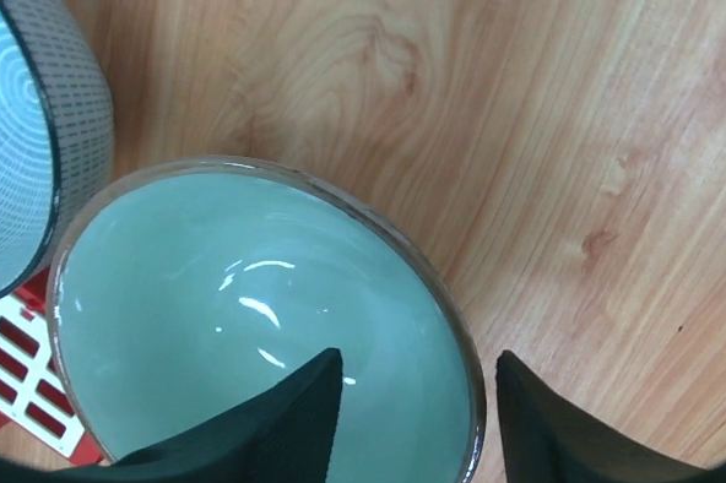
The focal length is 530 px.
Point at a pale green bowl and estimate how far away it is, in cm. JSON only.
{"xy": [232, 270], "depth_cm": 15.6}
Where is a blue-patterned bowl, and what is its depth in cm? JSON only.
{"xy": [16, 88], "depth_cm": 17.2}
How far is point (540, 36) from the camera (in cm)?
14.9
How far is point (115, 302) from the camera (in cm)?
14.9
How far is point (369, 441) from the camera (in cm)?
15.4
